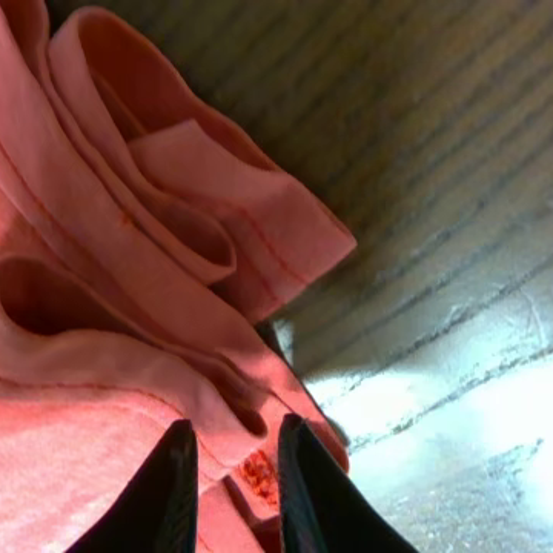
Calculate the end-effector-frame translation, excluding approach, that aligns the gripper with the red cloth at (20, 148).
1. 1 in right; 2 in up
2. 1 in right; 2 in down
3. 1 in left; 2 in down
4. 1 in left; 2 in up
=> 4
